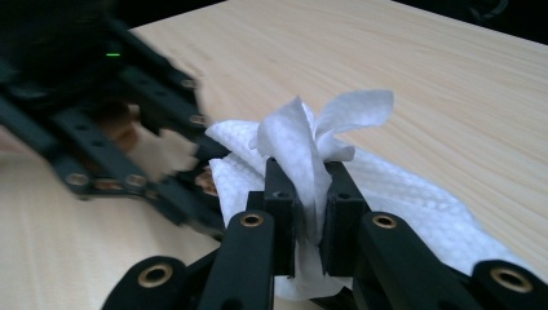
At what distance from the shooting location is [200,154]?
146mm

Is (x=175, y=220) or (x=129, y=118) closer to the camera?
(x=175, y=220)

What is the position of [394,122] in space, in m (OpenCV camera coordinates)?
(0.106, -0.029, 0.245)

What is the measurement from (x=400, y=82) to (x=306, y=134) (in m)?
0.24

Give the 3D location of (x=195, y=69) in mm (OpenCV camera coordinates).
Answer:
(-92, -101, 330)

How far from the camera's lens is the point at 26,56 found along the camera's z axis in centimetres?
11.9

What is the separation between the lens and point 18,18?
10.5 cm

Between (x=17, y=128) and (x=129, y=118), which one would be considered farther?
(x=129, y=118)

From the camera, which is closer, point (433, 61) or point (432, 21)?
point (433, 61)

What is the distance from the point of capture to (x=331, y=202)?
7.4 centimetres

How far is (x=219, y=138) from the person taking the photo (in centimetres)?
12.1

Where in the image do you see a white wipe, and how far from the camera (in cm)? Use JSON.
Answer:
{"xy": [304, 144], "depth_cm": 8.7}

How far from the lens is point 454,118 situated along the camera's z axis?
24.5cm

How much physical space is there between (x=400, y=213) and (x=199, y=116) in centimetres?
10.7

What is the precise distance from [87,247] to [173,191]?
0.317ft

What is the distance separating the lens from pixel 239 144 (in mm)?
112

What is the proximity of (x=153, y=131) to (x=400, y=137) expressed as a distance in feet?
0.62

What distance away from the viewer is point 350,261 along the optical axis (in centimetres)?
7.5
